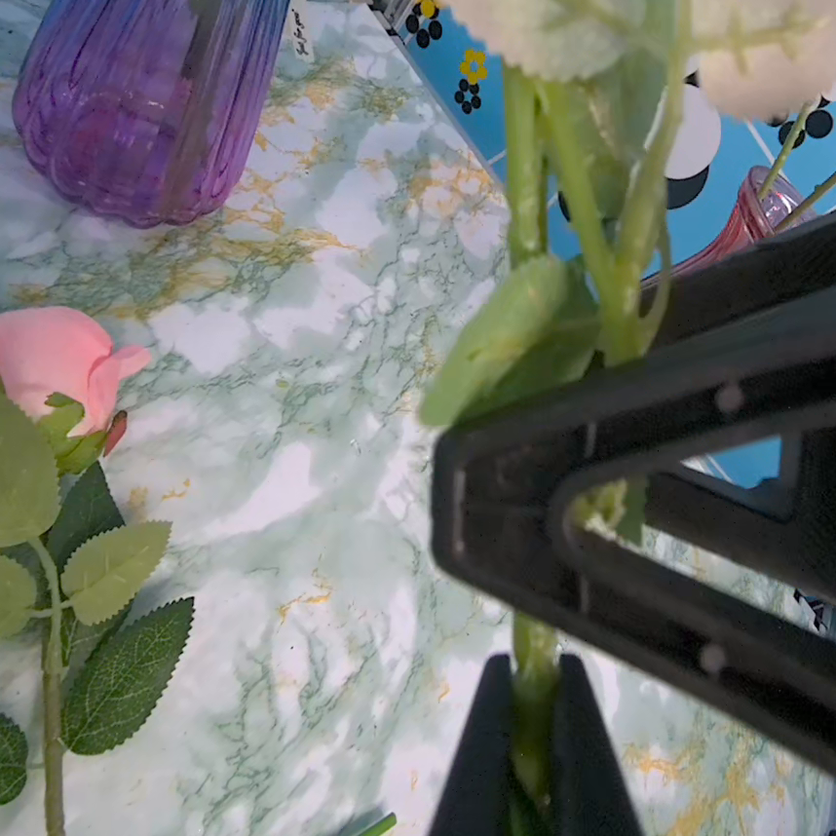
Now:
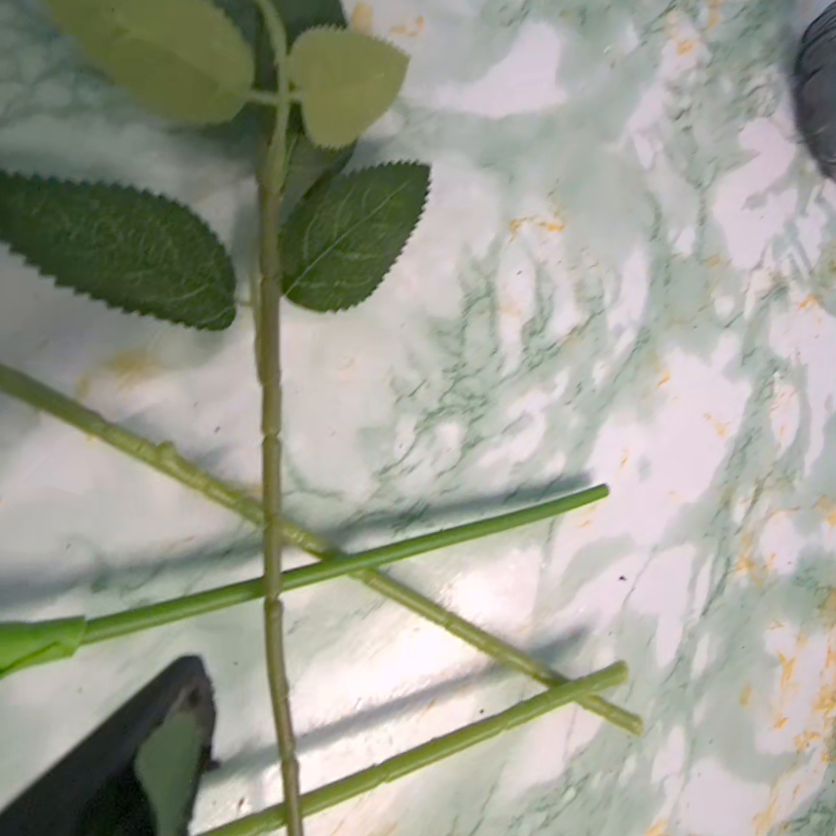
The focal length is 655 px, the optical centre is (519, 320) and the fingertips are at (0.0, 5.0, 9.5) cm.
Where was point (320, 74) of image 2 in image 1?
[90, 574]
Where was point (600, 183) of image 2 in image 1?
[360, 546]
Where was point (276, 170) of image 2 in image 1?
[54, 657]
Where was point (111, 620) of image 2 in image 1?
out of view
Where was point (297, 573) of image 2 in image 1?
out of view
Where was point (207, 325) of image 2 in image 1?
out of view
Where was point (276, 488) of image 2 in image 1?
out of view
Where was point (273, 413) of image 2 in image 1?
out of view
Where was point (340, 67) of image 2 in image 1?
[108, 560]
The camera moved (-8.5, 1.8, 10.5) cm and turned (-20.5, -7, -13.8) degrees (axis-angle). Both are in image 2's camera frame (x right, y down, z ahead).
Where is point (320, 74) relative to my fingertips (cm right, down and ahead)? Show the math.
In image 1: (90, 574)
Lens distortion: small, but non-square pixels can throw off triangulation
Depth ≈ 17.0 cm
Right of the camera ≈ -5.2 cm
Down from the camera ≈ -6.0 cm
From the fingertips = (right, down, depth) - fingertips = (-5.2, -6.0, 17.0) - (0.0, 5.0, 9.5) = (-5.2, -11.0, 7.5) cm
Between the fingers? no
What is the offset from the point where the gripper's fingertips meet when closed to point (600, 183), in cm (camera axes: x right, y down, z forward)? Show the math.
In image 1: (360, 546)
Lens distortion: small
With the camera's turn undone = (360, 546) rotated by (20.5, 7, 13.8) degrees = (430, 271)
Shift in x = 430 - 600 = -170 px
Pixels from centre = 430 - 519 = -89 px
Depth = (focal length * move right - pixels from centre * move ahead) / shift = (655 * (-8.5) - (-89) * 10.5) / (-170) = (-5567.5 - (-934.5)) / (-170) = -4633 / (-170) = 27.3 cm
Right of the camera ≈ 3.4 cm
Down from the camera ≈ -5.3 cm
From the fingertips = (right, down, depth) - fingertips = (3.4, -5.3, 27.3) - (0.0, 5.0, 9.5) = (3.4, -10.3, 17.8) cm
Between the fingers? no
